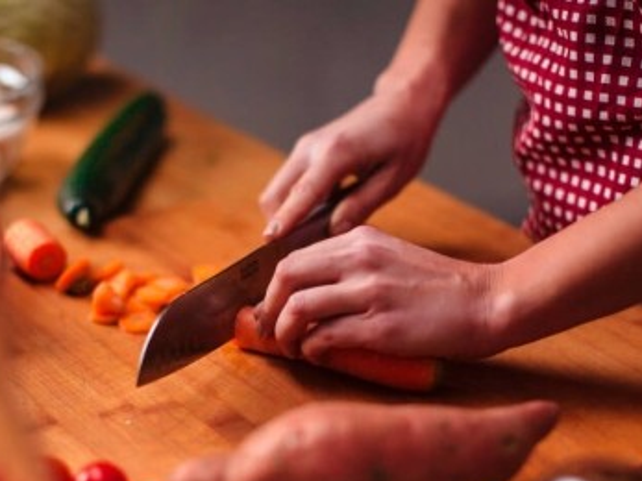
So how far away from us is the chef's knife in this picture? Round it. 136 centimetres
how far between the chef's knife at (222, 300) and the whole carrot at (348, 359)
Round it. 9 centimetres
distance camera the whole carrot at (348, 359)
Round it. 133 centimetres
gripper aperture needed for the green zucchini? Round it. 5 centimetres
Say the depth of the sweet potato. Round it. 117 centimetres
